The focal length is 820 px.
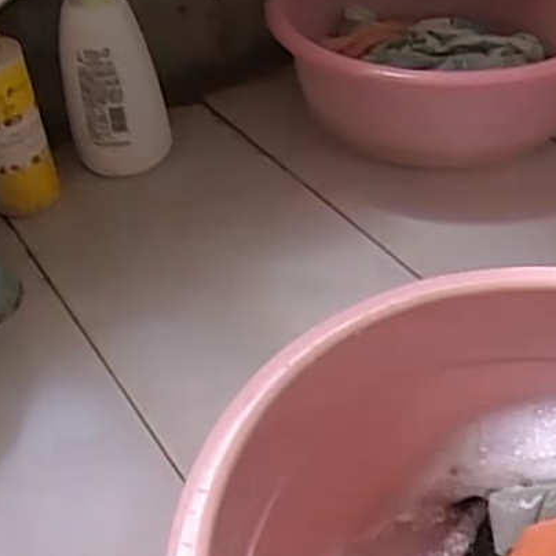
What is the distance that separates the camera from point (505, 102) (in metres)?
0.81

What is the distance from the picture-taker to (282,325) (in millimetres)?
776

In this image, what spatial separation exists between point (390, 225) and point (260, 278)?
0.497 ft

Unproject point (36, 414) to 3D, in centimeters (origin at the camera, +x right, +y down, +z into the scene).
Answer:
(-20.4, 11.6, 68.4)

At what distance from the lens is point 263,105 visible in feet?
3.30

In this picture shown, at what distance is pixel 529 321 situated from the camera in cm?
54.4

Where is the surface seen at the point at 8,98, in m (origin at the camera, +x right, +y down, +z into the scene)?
(-0.262, -0.175, 0.794)

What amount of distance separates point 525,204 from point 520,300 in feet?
1.10

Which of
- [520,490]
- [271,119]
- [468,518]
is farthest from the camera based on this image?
[271,119]

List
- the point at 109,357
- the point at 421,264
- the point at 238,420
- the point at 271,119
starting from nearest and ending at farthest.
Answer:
the point at 238,420
the point at 109,357
the point at 421,264
the point at 271,119

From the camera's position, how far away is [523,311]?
540 millimetres

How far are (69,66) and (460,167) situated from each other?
0.43m

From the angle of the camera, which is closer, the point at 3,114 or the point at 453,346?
the point at 453,346

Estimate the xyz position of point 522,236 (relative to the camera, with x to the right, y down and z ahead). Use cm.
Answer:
(24.6, -4.2, 83.6)

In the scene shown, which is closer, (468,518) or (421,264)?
(468,518)

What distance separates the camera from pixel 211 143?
95.9cm

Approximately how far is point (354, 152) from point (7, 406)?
46.4cm

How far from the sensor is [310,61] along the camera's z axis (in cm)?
82.0

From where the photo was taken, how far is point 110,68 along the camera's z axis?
83.6 centimetres

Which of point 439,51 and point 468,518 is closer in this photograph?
point 468,518

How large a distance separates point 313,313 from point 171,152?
0.930 ft

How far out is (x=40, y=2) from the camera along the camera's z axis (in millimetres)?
841

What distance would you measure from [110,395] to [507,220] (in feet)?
1.41
